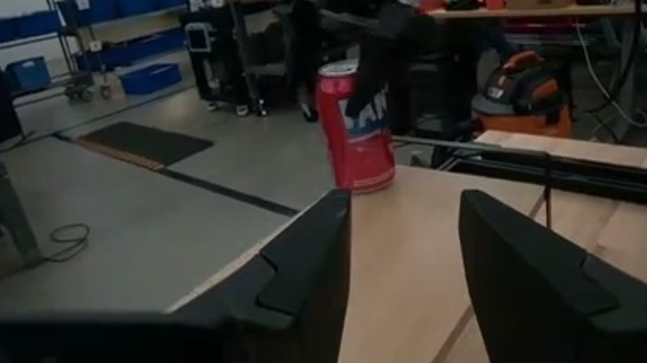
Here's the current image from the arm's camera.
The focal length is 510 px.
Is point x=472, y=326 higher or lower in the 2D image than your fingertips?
Point x=472, y=326 is lower in the 2D image.
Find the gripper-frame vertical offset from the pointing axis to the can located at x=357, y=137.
You'd move 116 mm down.
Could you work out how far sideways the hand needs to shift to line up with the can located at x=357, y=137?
Should be 17 mm left.
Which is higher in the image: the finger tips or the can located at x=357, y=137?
In the image, the can located at x=357, y=137 appears higher than the finger tips.
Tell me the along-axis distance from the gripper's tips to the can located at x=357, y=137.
Approximately 346 mm.
